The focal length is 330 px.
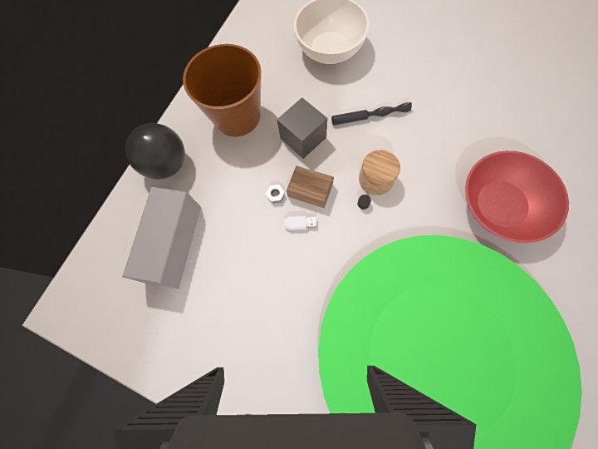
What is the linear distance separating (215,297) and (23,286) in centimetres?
103.1

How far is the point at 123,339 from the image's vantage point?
14.60 inches

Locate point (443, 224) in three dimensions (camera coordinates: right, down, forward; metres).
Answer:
(0.171, 0.000, 0.392)

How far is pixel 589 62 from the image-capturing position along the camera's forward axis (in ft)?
1.470

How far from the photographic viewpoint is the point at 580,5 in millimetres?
478

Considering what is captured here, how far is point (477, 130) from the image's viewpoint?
0.426 meters

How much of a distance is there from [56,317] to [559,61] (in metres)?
0.714

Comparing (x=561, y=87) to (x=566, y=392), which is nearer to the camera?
(x=566, y=392)

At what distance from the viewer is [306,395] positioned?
0.345 metres

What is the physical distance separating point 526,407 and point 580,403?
4.7 centimetres

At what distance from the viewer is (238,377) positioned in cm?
35.4

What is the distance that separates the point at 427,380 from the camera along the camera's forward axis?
0.340 m

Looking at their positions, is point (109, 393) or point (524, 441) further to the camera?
point (109, 393)

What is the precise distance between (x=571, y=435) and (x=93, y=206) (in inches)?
35.19

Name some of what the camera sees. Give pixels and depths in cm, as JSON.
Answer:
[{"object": "nut", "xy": [275, 189], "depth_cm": 41.0}, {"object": "plate", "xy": [454, 341], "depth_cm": 35.0}, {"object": "USB stick", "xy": [300, 223], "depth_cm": 39.1}, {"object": "cylinder", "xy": [379, 172], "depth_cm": 37.7}, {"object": "block", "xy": [310, 186], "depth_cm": 39.0}, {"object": "cap", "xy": [364, 201], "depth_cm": 39.2}]

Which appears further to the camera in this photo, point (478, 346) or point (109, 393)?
point (109, 393)

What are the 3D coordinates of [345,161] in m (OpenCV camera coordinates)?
(0.060, -0.080, 0.422)

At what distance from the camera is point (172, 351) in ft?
1.196
